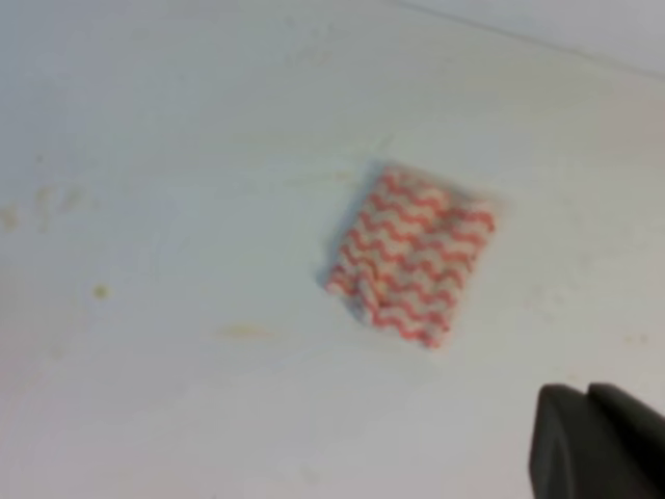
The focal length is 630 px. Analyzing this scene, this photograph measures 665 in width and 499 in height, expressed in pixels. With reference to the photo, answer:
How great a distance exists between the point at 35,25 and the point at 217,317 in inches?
11.38

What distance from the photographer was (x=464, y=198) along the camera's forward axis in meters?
0.455

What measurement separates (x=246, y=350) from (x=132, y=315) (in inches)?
3.38

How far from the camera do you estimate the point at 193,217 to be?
1.520 ft

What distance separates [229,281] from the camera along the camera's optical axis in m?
0.449

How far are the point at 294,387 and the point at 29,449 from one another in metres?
0.182

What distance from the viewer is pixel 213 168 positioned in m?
0.472

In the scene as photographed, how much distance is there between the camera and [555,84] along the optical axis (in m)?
0.476

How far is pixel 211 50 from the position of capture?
1.638 feet

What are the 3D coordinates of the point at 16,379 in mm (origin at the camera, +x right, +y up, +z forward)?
(-211, -77, 440)

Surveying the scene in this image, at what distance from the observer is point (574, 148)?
461 mm

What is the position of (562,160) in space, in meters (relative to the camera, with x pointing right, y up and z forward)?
(0.174, 0.077, 0.459)

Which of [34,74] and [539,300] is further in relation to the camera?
[34,74]

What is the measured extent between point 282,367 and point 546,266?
0.637 ft

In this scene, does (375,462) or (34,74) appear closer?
(375,462)

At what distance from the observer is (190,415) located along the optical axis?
0.426 m

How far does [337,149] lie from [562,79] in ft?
0.580

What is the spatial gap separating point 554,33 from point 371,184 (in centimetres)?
17.8

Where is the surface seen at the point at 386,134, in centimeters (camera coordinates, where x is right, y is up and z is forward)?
(4.9, 10.0, 47.4)

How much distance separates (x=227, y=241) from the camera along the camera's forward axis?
457 millimetres
